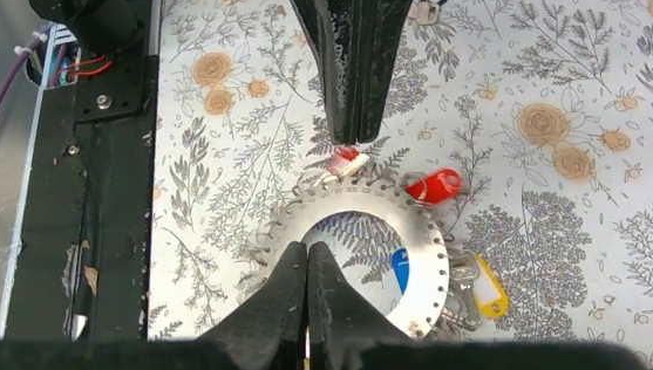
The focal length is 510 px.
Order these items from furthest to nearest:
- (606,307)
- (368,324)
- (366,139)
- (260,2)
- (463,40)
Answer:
1. (260,2)
2. (463,40)
3. (606,307)
4. (366,139)
5. (368,324)

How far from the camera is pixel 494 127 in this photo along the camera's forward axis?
424 mm

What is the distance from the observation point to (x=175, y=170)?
1.476 ft

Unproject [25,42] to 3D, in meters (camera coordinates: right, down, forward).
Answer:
(-0.332, -0.157, 0.545)

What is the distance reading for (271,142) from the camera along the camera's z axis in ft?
1.47

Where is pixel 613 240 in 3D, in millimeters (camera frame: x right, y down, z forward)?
(209, 41, 373)

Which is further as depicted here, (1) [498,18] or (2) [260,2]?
(2) [260,2]

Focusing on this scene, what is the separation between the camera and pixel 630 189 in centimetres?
38.6

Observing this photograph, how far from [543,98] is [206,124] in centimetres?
29.4

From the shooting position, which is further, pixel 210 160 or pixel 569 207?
pixel 210 160

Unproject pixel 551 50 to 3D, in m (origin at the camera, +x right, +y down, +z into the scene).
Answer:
(0.196, -0.117, 0.447)

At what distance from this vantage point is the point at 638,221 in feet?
1.23

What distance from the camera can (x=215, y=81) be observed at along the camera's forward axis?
19.11 inches

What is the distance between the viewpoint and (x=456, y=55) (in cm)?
45.8

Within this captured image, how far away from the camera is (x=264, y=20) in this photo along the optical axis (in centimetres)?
50.9

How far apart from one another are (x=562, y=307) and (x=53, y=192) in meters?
0.43

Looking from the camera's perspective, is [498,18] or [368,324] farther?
[498,18]

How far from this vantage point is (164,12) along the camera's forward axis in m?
0.54

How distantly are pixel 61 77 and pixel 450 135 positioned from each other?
39.3 cm

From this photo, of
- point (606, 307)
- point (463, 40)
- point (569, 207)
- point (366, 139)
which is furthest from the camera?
point (463, 40)

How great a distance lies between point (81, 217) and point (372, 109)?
369 mm

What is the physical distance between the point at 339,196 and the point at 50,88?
1.086 ft
